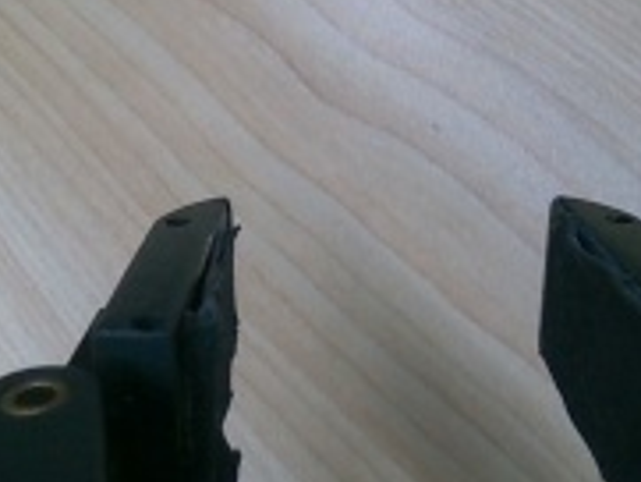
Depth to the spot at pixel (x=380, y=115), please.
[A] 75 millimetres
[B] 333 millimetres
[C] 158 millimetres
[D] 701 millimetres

[C]

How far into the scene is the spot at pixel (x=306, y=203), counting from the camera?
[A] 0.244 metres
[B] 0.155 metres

[B]

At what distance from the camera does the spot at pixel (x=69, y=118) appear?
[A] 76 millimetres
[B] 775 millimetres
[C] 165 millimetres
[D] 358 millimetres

[C]

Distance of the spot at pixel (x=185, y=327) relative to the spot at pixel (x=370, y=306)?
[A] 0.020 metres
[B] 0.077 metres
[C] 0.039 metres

[B]

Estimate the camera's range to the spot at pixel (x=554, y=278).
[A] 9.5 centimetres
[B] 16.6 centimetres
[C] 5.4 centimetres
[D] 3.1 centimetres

[A]

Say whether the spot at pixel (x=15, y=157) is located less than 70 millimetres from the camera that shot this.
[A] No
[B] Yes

[A]

